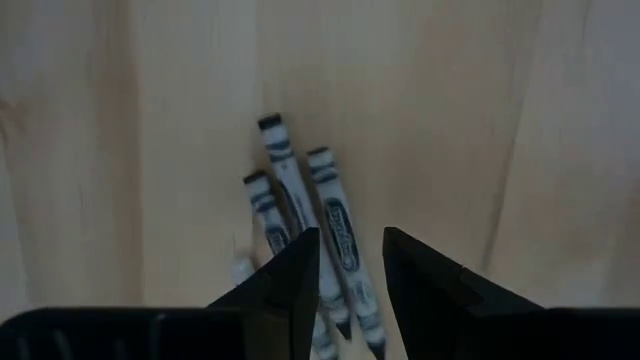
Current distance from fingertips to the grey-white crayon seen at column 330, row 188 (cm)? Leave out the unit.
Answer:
1.9
